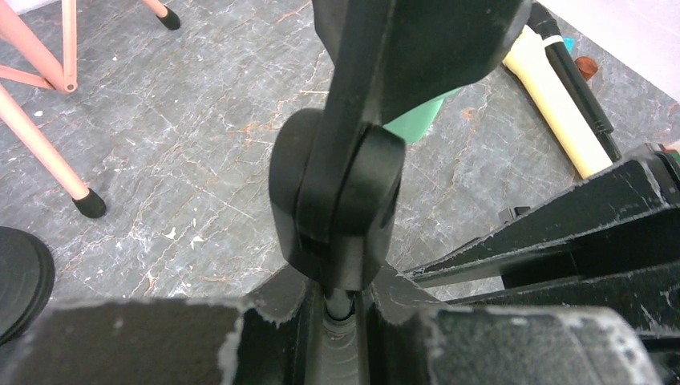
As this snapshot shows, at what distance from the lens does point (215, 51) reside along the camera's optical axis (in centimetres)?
41.7

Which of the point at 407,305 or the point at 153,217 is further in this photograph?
the point at 153,217

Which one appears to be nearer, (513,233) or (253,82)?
(513,233)

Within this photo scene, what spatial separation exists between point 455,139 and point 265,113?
0.719 ft

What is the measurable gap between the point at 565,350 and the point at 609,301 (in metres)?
0.116

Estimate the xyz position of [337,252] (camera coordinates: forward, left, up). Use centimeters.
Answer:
(7.1, 0.2, -1.2)

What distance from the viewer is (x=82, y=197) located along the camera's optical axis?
30.0cm

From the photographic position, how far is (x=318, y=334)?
9.6 centimetres

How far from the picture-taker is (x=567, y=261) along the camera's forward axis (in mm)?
141

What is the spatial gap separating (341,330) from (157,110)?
0.362 m

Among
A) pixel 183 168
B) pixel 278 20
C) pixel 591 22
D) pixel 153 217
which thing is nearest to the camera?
pixel 153 217

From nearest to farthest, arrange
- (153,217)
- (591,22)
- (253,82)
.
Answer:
(153,217) < (253,82) < (591,22)

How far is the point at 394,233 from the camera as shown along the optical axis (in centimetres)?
34.6

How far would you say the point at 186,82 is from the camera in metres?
0.395

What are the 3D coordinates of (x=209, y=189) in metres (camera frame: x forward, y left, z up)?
(0.345, 0.135, 0.004)

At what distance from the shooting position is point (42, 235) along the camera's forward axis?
31.0 centimetres

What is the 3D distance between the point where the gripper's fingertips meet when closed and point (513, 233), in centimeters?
7.3

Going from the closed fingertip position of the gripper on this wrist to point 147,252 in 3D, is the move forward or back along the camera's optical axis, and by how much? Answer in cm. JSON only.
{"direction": "forward", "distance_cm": 16.5}

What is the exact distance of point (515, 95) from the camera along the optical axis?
43.9 centimetres

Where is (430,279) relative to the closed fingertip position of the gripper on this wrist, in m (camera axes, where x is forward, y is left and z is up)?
(0.009, -0.041, -0.021)

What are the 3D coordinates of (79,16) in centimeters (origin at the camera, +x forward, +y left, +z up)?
(41.8, 32.4, 21.6)

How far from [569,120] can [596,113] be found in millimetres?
40

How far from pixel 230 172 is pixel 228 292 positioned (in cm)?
12.0

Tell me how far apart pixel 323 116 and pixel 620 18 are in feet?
2.037

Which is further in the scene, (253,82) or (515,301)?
(253,82)

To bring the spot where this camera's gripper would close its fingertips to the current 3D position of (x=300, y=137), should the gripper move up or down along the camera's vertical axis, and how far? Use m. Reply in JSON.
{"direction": "up", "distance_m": 0.029}

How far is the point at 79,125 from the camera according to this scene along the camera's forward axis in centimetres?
35.9
